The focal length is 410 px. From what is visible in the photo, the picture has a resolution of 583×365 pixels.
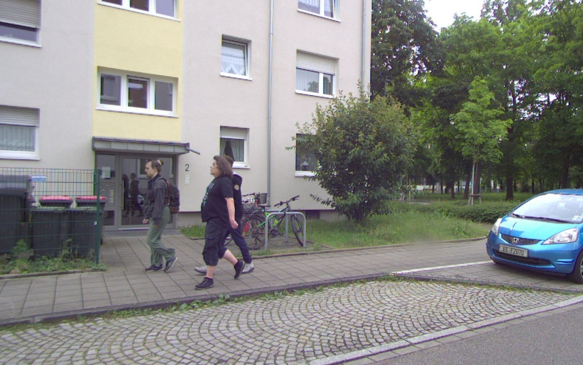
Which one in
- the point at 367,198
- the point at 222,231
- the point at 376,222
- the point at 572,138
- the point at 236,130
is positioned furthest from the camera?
the point at 572,138

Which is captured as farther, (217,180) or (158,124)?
(158,124)

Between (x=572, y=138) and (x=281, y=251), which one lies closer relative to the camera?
(x=281, y=251)

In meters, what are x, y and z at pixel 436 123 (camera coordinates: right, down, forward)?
(13.25, -5.20, 36.54)

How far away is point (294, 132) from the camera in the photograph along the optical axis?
14288mm

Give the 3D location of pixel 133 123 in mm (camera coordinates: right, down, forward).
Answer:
(-4405, -1583, 11721)

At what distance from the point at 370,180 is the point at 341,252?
165 inches

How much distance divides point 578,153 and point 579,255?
27.3 meters

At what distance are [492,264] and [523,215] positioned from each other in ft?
3.47

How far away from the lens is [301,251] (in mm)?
8242

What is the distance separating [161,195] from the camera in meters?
6.51

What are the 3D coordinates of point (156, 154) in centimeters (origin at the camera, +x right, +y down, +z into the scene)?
(-409, -82, 1264)

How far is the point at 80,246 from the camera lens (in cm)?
692

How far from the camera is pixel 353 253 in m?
8.33

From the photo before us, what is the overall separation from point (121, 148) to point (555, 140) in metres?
28.6

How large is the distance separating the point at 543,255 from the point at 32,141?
38.7 feet

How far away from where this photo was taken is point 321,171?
35.9 feet

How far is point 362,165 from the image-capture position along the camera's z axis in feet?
34.9

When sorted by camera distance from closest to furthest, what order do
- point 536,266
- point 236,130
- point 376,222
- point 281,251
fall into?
1. point 536,266
2. point 281,251
3. point 376,222
4. point 236,130

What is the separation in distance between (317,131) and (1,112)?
790 centimetres

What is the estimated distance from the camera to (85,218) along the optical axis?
22.4 feet

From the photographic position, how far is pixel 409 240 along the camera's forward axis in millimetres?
9826
